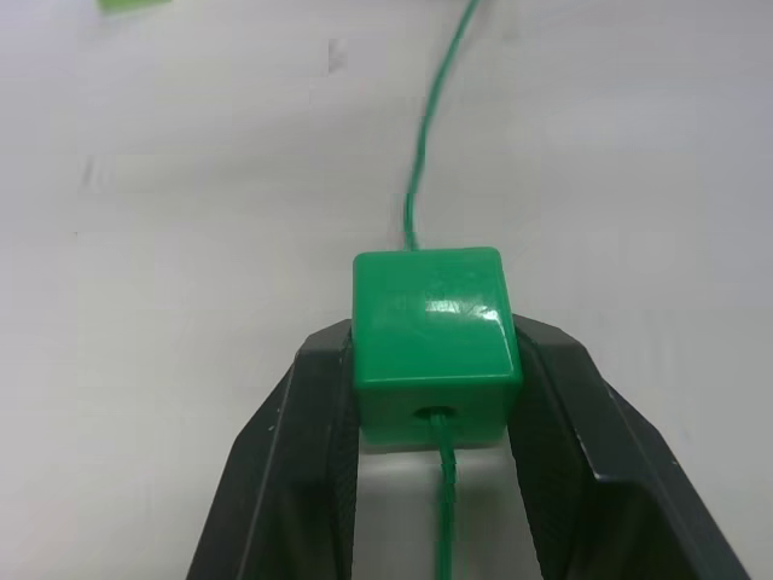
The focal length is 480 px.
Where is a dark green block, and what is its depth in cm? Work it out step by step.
Location: (435, 344)
Edge pixels: (355, 352), (517, 345)
Apparent size = sqrt((517 - 355)**2 + (352 - 345)**2) = 162 px
Actual size ~ 2.6 cm
Depth = focal length * actual size / apparent size = 480 * 2.6 / 162 = 7.7 cm
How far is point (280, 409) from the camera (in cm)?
6.8
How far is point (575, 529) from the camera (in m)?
0.06
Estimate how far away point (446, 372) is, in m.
0.07
